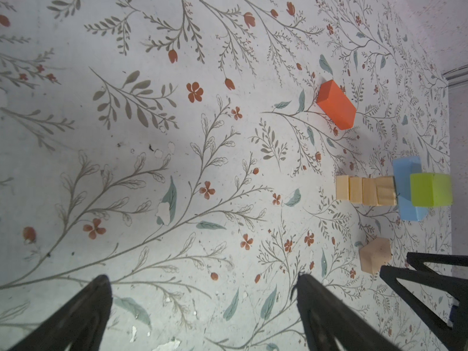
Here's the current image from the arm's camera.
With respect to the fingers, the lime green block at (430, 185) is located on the right.
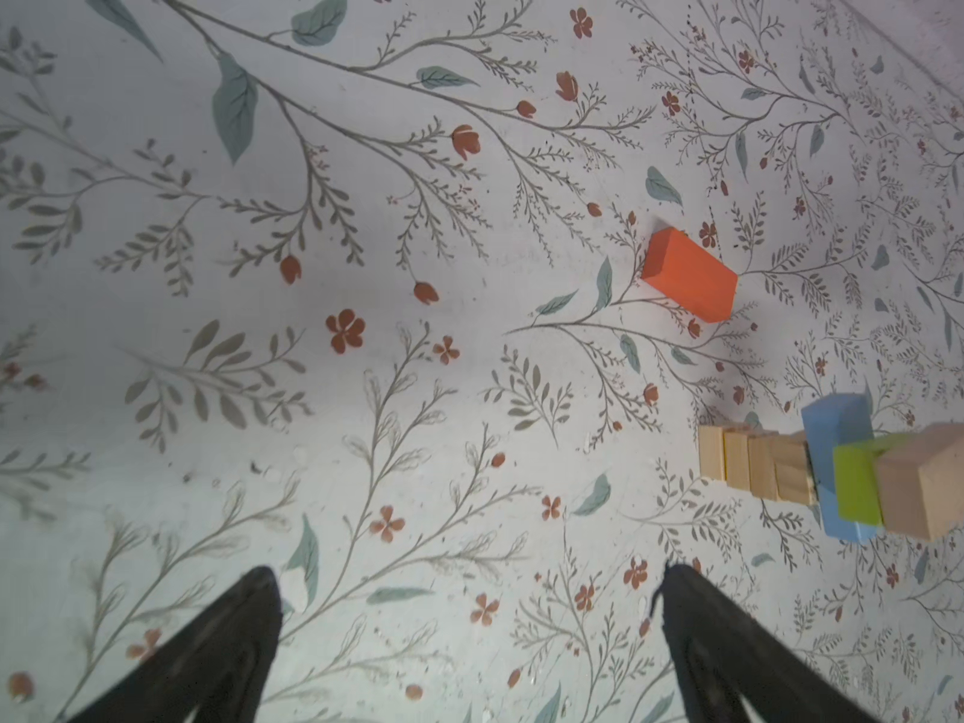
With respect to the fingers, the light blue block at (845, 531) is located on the right.
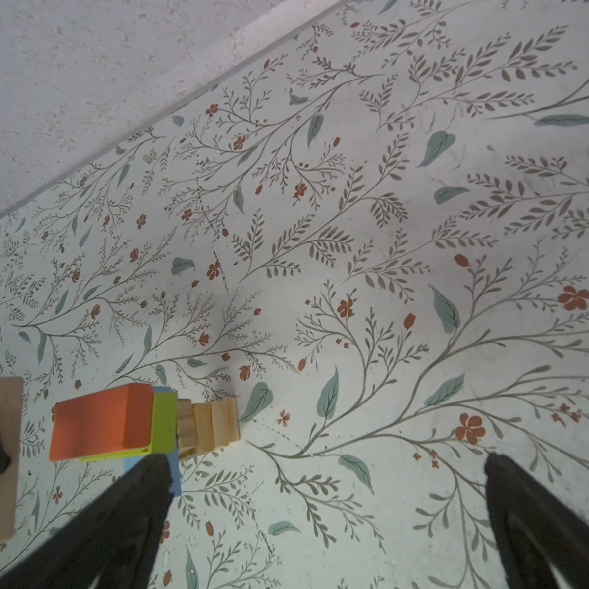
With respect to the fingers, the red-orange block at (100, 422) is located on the left.
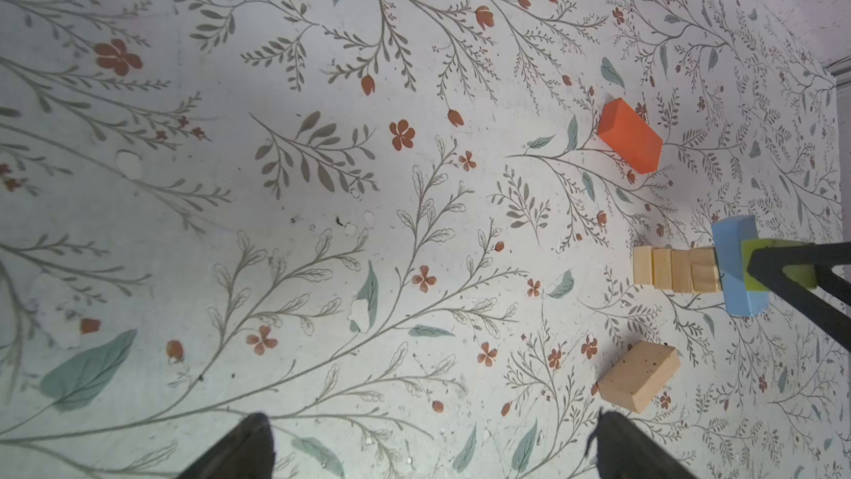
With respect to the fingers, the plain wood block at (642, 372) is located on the right.
